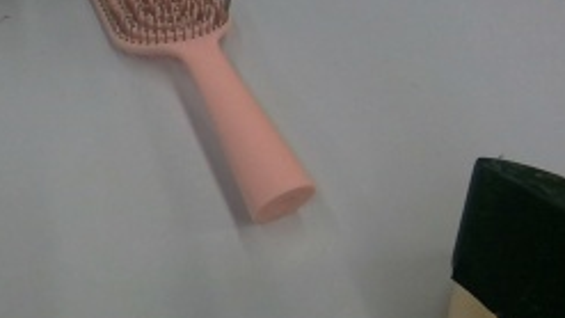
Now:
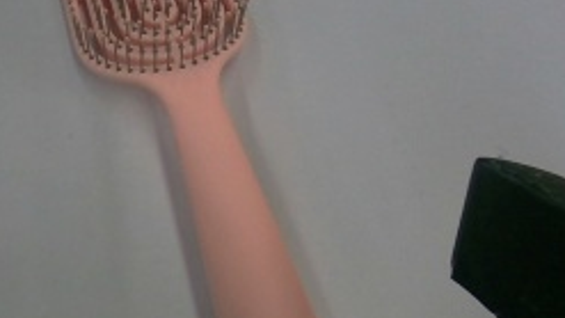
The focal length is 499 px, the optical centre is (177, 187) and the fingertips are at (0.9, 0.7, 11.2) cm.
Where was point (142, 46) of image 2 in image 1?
[161, 29]
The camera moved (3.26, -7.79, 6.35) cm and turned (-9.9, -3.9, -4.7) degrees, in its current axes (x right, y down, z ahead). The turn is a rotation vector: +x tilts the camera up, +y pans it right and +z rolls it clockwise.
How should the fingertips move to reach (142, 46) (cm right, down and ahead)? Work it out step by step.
Match in image 1: (161, 29)
Lens distortion: small
With the camera's turn undone = (161, 29) rotated by (9.9, 3.9, 4.7) degrees = (213, -72)
Disparity in y = -72 - 46 = -118 px
Pixels from centre = -72 - 187 = -259 px
Depth = (focal length · move down - pixels from centre · move ahead) / disparity = (499 · (-7.79) - (-259) · 6.35) / (-118) = (-3887.21 - (-1644.65)) / (-118) = -2242.56 / (-118) = 19.0 cm
Right of the camera = (x - centre x) · depth / focal length = (142 - 177) · 19.0 / 499 = -1.3 cm
Down from the camera = (y - centre y) · depth / focal length = (46 - 187) · 19.0 / 499 = -5.4 cm
Offset = (right, down, depth) - fingertips = (-1.3, -5.4, 19.0) - (0.9, 0.7, 11.2) = (-2.2, -6.1, 7.8) cm
Would closing now pinch that exact spot? no
